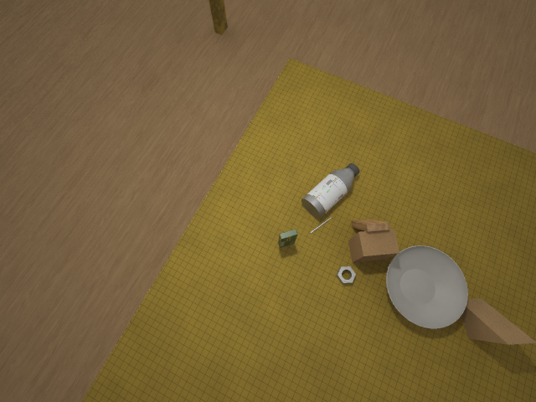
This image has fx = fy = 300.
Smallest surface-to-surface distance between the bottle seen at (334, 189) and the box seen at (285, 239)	0.068m
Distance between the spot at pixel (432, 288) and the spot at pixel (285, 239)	0.323m
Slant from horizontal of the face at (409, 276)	0 deg
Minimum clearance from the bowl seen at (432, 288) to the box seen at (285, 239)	0.188m
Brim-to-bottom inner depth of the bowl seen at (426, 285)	0.039m
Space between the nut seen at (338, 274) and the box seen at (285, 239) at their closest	0.107m
